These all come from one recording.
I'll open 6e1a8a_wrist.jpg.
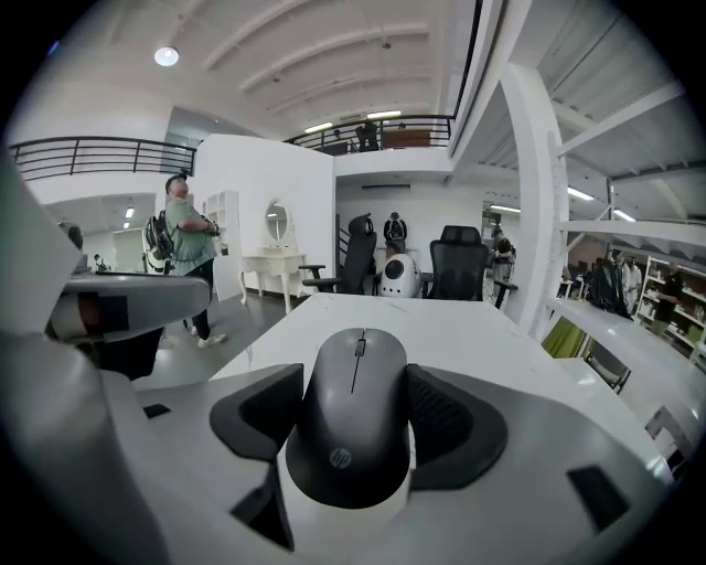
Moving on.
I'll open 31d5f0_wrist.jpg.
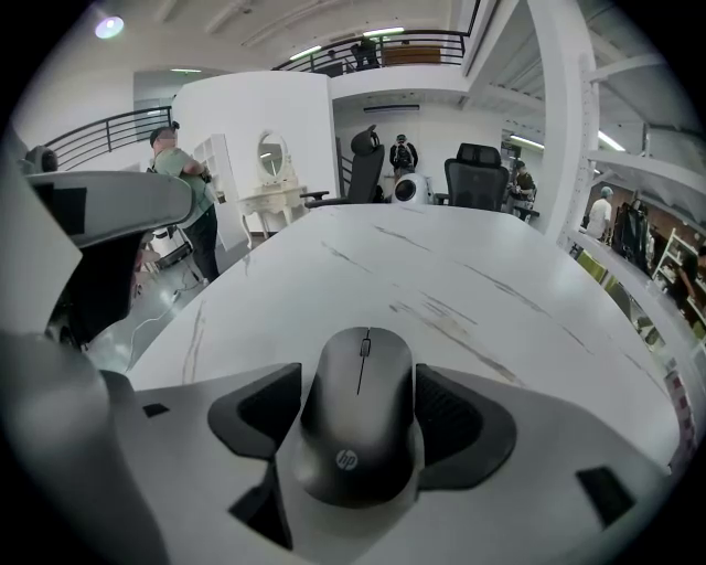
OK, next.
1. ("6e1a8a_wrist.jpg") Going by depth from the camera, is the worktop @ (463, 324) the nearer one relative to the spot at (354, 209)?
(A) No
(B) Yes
B
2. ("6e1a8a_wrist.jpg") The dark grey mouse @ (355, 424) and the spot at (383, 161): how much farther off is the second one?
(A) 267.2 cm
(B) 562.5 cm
A
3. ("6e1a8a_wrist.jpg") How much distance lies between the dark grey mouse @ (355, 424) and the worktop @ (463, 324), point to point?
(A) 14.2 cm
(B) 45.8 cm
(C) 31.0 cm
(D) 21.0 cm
B
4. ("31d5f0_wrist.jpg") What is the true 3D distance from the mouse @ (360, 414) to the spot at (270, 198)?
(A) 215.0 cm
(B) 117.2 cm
A
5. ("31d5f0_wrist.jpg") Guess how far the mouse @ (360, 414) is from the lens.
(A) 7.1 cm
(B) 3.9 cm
A
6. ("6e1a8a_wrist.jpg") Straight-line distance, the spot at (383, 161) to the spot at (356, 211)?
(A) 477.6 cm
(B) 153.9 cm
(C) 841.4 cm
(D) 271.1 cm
B
